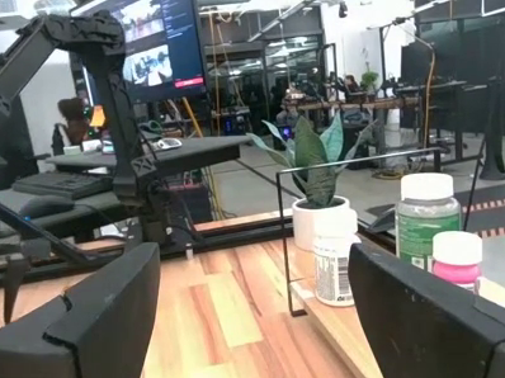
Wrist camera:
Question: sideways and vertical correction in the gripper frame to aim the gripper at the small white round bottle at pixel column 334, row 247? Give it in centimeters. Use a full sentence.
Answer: The alignment correction needed for the small white round bottle at pixel column 334, row 247 in the tool frame is 10.2 cm right and 14.5 cm down.

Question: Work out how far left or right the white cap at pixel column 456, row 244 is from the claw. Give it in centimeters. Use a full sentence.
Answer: The left-right offset of the white cap at pixel column 456, row 244 with respect to the end effector is 19.4 cm right.

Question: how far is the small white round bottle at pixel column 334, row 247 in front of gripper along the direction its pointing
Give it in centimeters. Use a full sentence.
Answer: Moving straight along its axis, the tool tip reaches the level of the small white round bottle at pixel column 334, row 247 after 26.4 cm.

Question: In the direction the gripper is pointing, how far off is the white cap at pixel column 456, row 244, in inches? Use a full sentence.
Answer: In the gripper's forward direction, the gap from the tips to the white cap at pixel column 456, row 244 measures 8.6 in.

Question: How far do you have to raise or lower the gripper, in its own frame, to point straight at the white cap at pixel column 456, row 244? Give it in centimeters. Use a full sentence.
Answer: The up/down offset of the white cap at pixel column 456, row 244 from the tool axis, in the gripper's frame, is 11.6 cm down.

